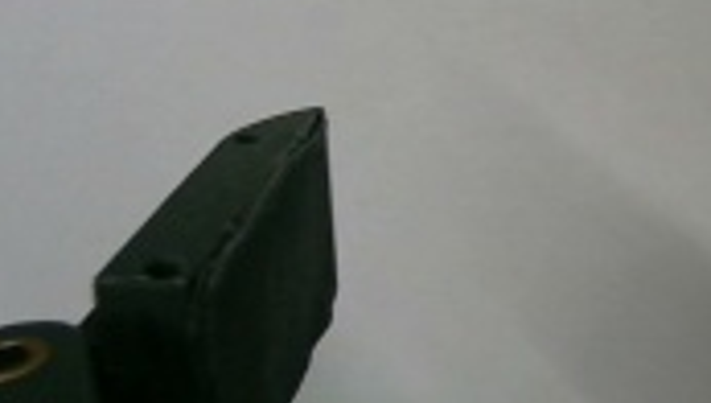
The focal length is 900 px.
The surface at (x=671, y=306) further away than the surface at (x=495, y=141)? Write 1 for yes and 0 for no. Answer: 0
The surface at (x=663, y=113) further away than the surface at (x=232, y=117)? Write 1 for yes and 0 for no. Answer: 0
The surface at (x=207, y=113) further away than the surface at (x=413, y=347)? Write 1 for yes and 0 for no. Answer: 1
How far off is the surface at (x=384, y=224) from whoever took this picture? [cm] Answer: 15.2 centimeters.
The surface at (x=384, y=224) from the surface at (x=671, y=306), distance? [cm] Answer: 4.9 centimeters.
